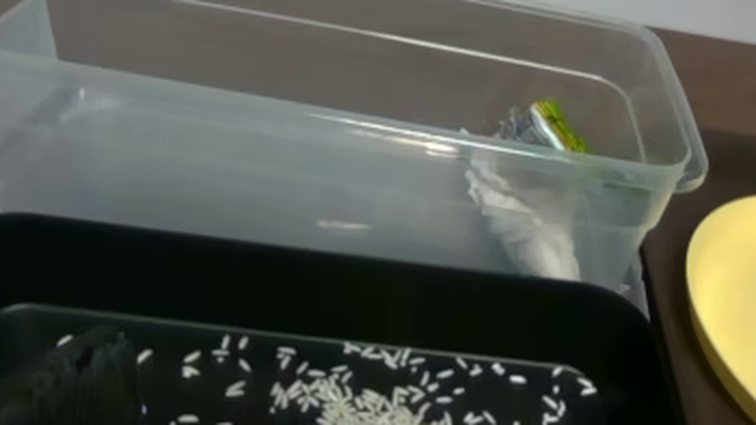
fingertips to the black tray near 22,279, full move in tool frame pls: 16.6 cm left, 10.4 cm down and 14.1 cm forward
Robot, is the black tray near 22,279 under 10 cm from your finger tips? Nope
